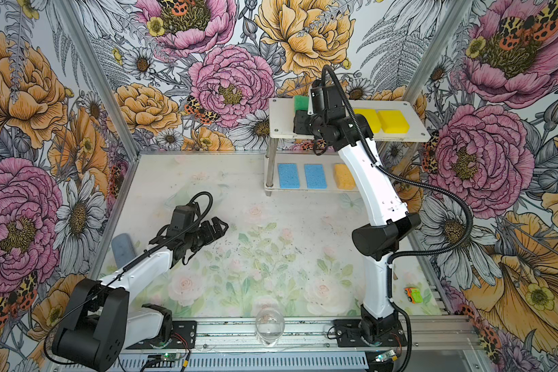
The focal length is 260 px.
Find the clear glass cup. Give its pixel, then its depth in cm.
(270, 324), 78.3 cm
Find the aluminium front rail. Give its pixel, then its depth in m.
(214, 335), 0.765 m
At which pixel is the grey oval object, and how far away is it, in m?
(123, 248), 0.906 m
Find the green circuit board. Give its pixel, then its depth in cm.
(390, 353), 72.1 cm
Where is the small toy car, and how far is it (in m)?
(414, 295), 0.805 m
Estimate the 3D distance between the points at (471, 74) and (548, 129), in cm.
28.5
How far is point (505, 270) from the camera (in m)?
0.673
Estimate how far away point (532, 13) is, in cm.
61.4
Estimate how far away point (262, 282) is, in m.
0.851
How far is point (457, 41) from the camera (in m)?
0.827
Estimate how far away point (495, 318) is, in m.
0.705
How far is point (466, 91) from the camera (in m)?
0.797
